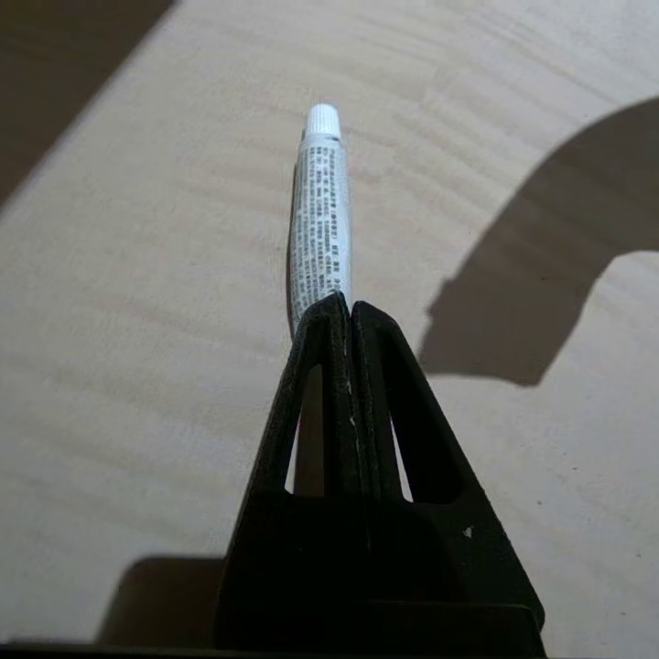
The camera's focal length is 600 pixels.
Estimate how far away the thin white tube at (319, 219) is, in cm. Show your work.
Actual span ≈ 1.4 cm
Edges: (291, 219), (350, 219)
Span in the image = 350 - 291 = 59 px
Distance from the camera = focal length · actual span / span in the image = 600 · 1.4 / 59 = 14.2 cm
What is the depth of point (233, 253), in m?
0.15
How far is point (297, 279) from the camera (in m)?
0.14
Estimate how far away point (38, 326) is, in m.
0.13
